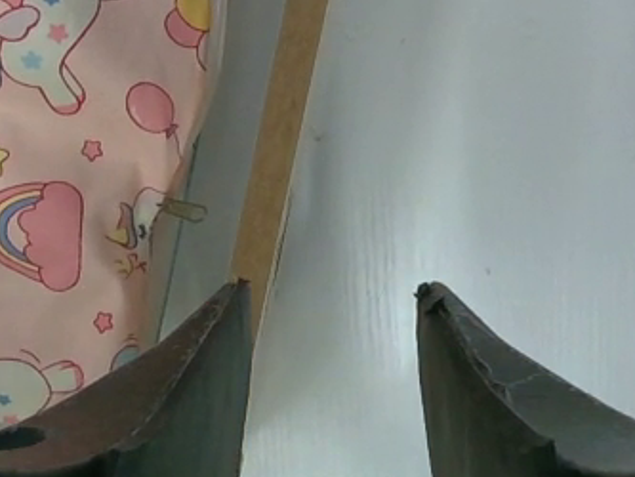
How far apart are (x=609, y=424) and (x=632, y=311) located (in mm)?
312

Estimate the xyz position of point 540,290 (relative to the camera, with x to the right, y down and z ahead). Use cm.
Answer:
(11.0, 2.6, 36.4)

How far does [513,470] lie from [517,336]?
1.013 ft

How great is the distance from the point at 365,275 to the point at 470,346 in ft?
0.840

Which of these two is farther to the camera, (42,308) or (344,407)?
(344,407)

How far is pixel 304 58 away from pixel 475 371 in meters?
0.133

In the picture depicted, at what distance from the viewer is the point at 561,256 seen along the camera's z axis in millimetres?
363

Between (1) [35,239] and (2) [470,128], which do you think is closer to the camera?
(1) [35,239]

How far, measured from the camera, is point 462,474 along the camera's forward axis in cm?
9.5

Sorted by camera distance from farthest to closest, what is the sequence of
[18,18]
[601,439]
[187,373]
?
[18,18]
[187,373]
[601,439]

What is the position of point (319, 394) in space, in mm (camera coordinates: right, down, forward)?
(1, 76, 368)

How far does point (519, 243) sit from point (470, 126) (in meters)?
0.062

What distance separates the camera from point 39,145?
8.38 inches

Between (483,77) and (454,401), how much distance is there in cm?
28.2

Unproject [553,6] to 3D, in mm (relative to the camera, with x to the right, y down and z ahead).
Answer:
(116, -113, 355)

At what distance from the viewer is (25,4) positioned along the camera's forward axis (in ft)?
0.649

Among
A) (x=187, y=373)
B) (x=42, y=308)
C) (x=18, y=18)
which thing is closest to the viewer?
(x=187, y=373)

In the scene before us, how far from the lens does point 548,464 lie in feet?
0.206

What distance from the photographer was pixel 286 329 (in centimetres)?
36.5

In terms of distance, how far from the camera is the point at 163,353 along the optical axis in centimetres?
10.5

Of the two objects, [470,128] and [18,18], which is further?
[470,128]

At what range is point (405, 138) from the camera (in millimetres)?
359

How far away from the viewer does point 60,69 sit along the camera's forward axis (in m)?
0.206
